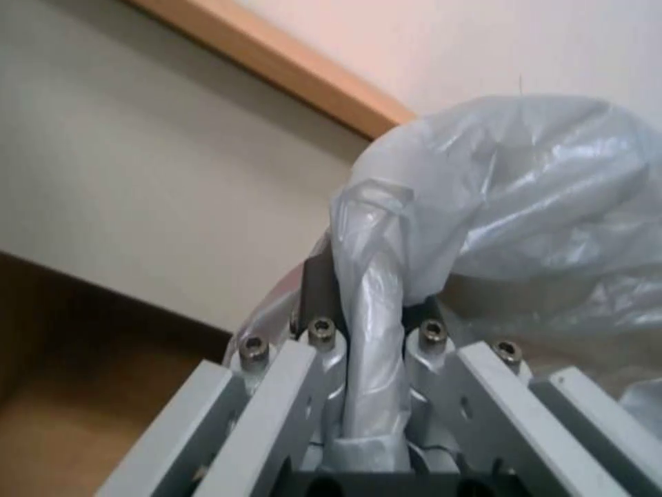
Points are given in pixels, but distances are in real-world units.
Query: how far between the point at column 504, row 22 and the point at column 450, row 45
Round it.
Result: Approximately 8 cm.
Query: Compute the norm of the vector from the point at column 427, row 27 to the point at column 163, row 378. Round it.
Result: Approximately 55 cm.
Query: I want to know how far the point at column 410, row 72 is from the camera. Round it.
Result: Approximately 48 cm.
